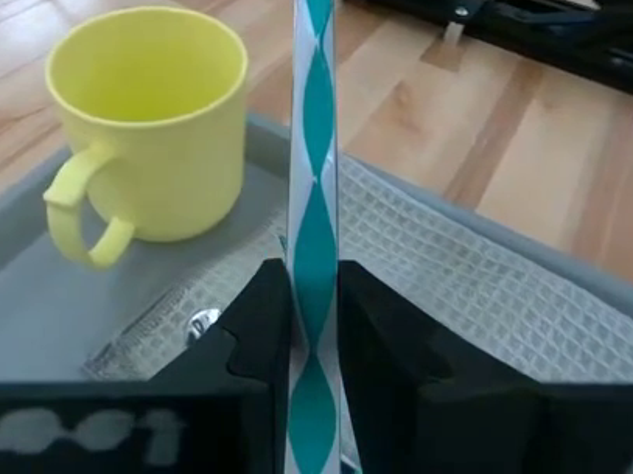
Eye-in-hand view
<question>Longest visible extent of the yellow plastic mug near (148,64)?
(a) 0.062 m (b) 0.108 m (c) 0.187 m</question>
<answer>(b) 0.108 m</answer>
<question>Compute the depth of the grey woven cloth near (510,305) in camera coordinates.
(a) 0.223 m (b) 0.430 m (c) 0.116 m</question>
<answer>(a) 0.223 m</answer>
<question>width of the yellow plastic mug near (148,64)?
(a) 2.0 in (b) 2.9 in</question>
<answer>(b) 2.9 in</answer>
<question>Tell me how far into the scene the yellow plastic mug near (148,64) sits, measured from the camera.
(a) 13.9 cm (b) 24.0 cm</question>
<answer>(b) 24.0 cm</answer>
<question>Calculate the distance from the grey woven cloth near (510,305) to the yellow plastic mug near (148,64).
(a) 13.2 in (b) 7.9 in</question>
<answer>(b) 7.9 in</answer>
